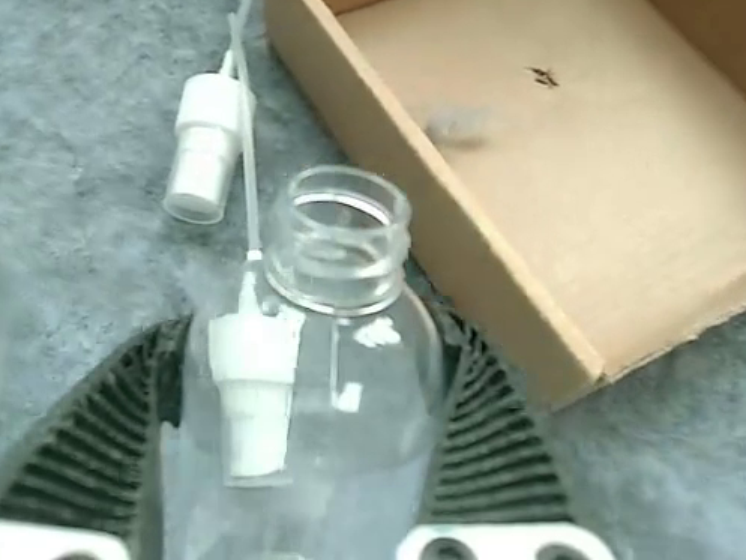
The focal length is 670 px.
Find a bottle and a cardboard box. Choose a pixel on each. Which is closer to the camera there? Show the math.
Bottle: at (314, 386), depth ≈ 9.9 cm
Cardboard box: at (595, 236), depth ≈ 20.2 cm
Depths: 9.9 < 20.2
Answer: bottle
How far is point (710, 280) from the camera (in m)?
0.199
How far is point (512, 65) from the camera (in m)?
0.231
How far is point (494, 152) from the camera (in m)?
0.213
